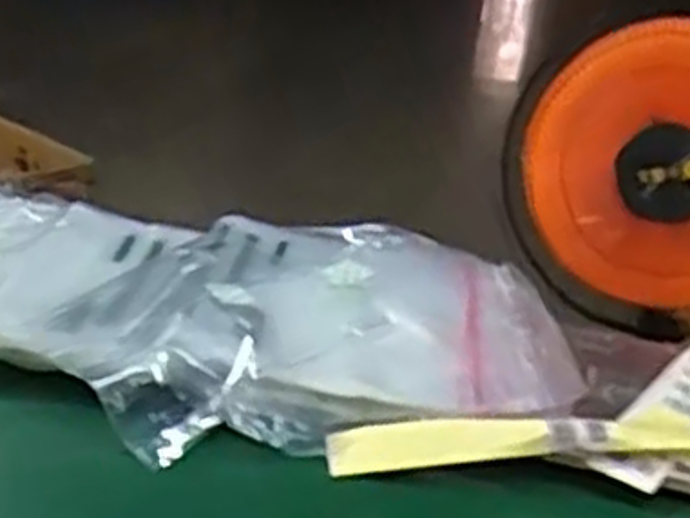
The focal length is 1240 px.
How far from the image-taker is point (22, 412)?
89.4 centimetres

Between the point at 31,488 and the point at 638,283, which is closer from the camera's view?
the point at 31,488

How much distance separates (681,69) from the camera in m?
1.179

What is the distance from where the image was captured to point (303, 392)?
91.7 cm

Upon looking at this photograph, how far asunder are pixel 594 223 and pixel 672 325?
0.442 feet

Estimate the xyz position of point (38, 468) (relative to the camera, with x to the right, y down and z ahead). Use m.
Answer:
(-0.204, 0.139, 0.817)

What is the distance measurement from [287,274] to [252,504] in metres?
0.270

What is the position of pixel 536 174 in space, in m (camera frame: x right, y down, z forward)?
(0.182, -0.080, 1.184)

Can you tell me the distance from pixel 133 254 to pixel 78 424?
0.237m

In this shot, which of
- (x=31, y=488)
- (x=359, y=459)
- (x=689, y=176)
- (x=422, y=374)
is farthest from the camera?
(x=689, y=176)

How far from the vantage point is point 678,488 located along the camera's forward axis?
886mm

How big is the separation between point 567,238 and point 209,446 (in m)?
0.498

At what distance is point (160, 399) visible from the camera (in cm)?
88.1

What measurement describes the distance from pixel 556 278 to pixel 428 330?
30.6 centimetres

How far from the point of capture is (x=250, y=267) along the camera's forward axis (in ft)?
3.522

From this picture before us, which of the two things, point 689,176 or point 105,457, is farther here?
point 689,176

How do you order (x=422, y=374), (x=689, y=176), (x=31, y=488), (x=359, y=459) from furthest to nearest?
(x=689, y=176), (x=422, y=374), (x=359, y=459), (x=31, y=488)

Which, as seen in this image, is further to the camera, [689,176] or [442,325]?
[689,176]

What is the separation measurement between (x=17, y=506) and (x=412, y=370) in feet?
1.098

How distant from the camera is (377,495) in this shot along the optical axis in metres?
0.863

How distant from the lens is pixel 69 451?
0.849 meters

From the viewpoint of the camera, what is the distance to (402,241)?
1.144 m

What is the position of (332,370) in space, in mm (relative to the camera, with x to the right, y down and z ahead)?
(-10, 85, 947)
